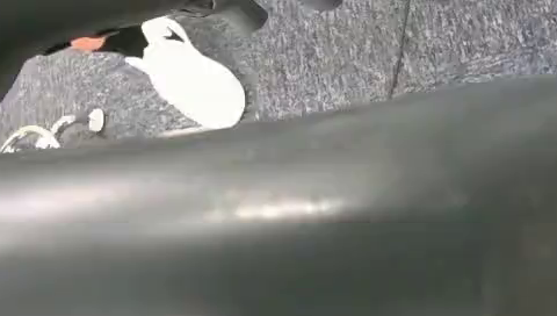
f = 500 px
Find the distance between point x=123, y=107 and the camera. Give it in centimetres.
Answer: 98.7 cm
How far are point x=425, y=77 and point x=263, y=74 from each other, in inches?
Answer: 10.5 in
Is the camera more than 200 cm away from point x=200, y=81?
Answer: no
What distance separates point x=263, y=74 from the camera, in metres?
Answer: 0.788 m
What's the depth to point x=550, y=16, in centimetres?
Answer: 54.3 cm
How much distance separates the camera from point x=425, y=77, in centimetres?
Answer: 63.1 cm
